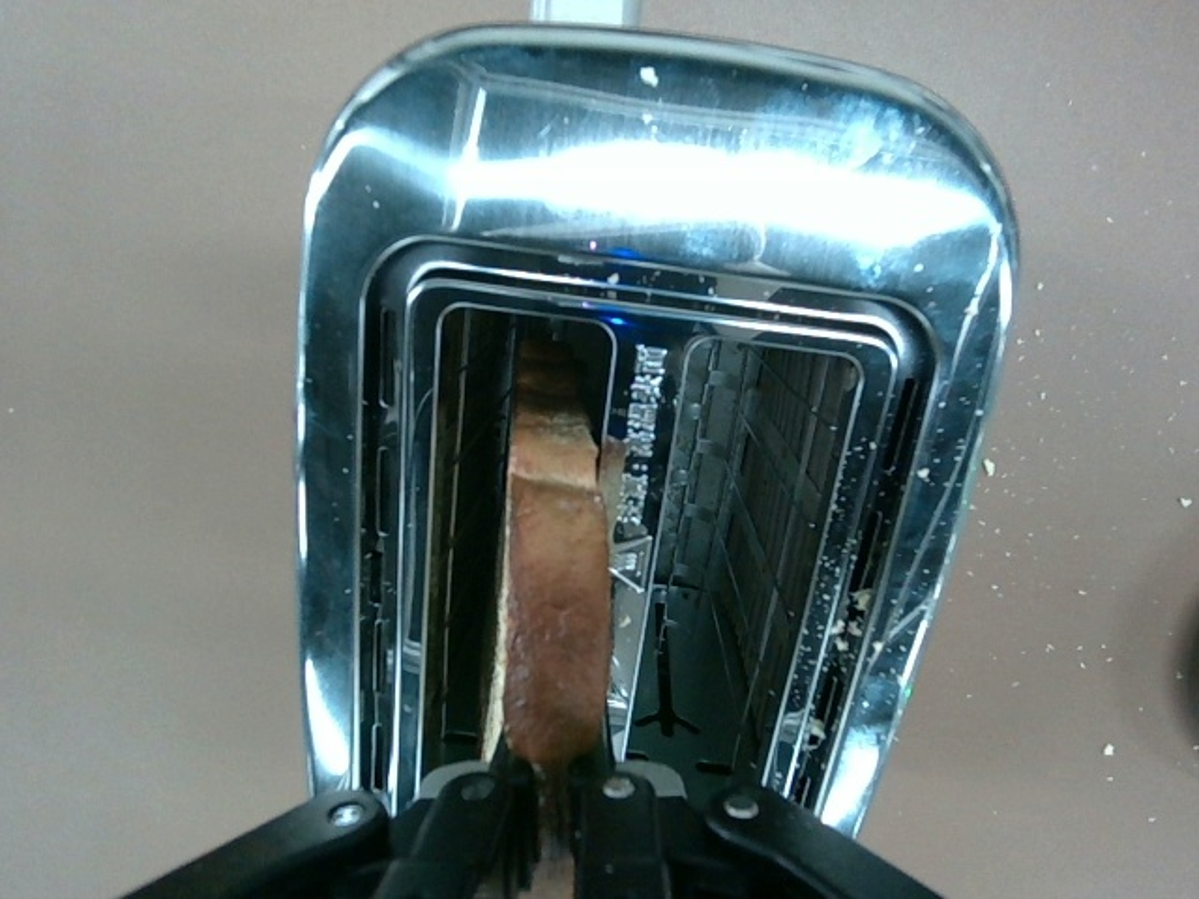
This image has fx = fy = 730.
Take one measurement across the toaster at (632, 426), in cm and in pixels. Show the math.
Physical size: about 14.6 cm
Endpoints: (299, 410), (978, 444)
Size in pixels = sqrt((978 - 299)^2 + (444 - 410)^2) = 680 px
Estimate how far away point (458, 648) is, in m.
0.195
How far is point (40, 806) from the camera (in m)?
0.433
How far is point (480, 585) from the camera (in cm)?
19.9
